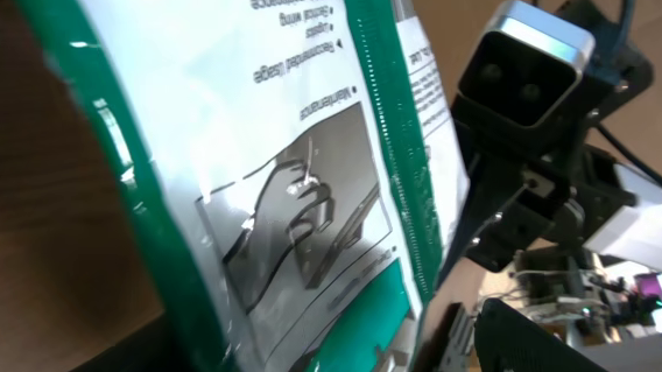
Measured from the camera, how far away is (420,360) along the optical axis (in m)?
0.577

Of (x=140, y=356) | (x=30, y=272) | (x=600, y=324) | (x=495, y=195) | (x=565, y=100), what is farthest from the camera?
(x=600, y=324)

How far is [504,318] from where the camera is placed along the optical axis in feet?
0.264

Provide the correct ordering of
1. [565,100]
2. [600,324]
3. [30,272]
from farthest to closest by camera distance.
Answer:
[600,324] > [30,272] > [565,100]

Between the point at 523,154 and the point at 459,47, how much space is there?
2.554ft

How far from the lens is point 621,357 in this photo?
37.5 cm

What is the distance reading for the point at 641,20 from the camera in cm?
66.4

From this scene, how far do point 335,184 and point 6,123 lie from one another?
29.9cm

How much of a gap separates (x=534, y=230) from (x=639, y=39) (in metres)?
0.707

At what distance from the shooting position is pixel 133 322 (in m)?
0.297

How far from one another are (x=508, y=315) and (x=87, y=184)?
0.321 m

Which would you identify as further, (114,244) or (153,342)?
(114,244)

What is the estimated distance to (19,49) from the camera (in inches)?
11.57

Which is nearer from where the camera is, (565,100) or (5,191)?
(565,100)

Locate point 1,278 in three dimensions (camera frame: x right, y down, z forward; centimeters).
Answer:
(-21.1, 5.9, 24.7)

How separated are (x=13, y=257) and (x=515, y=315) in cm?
30.6

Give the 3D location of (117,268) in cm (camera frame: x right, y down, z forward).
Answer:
(-16.7, 6.5, 30.0)

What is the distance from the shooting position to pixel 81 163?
0.994ft

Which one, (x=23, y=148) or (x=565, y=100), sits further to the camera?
(x=23, y=148)

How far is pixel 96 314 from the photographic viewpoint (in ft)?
0.920

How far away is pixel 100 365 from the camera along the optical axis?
63 millimetres

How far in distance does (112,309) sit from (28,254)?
2.67 inches

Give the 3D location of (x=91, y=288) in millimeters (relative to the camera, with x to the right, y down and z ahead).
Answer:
(-177, 76, 283)
